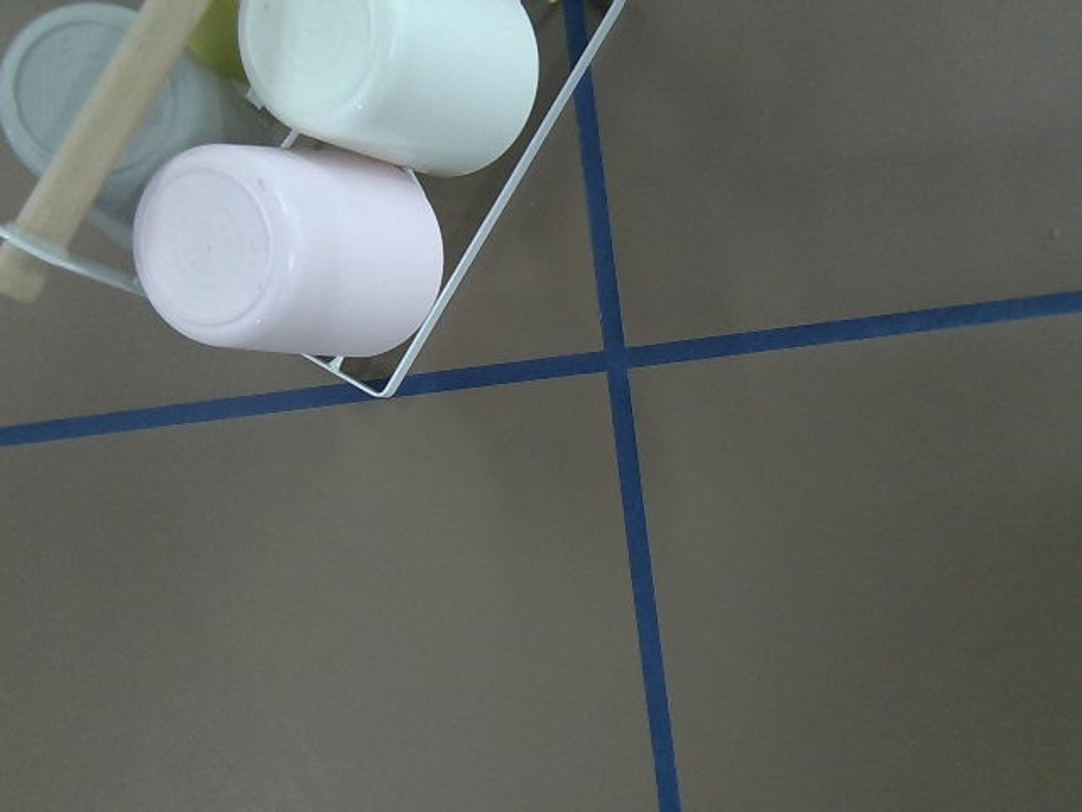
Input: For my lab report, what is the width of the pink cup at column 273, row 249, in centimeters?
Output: 6.0
